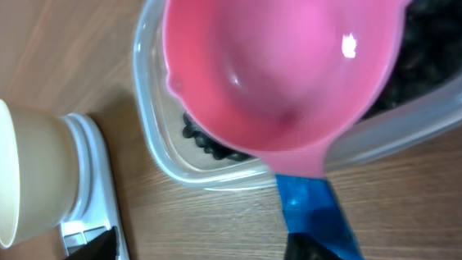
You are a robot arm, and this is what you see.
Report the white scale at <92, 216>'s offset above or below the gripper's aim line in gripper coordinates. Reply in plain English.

The TCP, moving up or down in the gripper frame to center on the white scale at <92, 216>, needs to go 138 mm down.

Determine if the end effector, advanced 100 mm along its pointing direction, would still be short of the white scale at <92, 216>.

yes

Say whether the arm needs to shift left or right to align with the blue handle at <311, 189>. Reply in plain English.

To bring the tool in line with the blue handle at <311, 189>, nudge it right.

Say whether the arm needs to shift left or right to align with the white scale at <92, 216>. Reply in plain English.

With respect to the fingers, the white scale at <92, 216> is located on the left.

